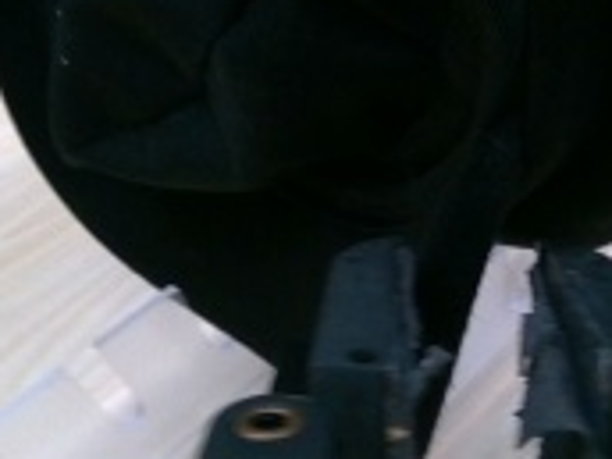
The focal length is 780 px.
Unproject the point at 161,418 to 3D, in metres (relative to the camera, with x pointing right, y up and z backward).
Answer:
(-0.050, -0.066, -0.277)

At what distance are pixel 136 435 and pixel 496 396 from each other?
0.127 meters

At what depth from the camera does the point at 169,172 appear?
168 mm

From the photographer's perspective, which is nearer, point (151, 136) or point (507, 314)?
point (151, 136)

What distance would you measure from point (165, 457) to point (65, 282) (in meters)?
0.106

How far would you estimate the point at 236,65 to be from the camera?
14.2 cm

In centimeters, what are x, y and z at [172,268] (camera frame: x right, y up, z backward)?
(-3.5, -1.1, -21.4)

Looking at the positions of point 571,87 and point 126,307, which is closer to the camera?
point 571,87

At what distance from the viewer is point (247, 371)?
28.7 centimetres

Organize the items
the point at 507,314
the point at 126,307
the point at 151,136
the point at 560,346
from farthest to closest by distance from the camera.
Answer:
the point at 126,307 → the point at 507,314 → the point at 151,136 → the point at 560,346

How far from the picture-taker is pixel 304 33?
0.137 metres

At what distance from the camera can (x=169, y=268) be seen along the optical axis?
21.4 cm

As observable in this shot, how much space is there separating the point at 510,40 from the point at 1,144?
36.3cm

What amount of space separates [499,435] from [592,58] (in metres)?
0.196

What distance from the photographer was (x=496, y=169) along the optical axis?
9.3cm

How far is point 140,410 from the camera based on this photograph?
276 millimetres

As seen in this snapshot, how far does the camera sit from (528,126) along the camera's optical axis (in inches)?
3.69

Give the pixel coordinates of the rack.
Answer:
(8,442)
